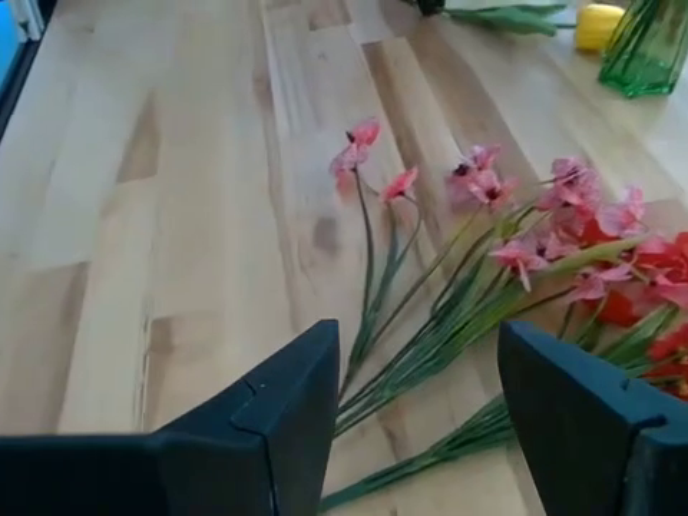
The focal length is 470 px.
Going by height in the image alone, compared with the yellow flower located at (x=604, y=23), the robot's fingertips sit lower.
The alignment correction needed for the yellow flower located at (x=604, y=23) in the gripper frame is 177 millimeters to the right and 106 millimeters up.
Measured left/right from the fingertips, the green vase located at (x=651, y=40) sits 195 millimeters to the right.
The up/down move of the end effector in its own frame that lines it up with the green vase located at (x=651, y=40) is 89 millimeters up.
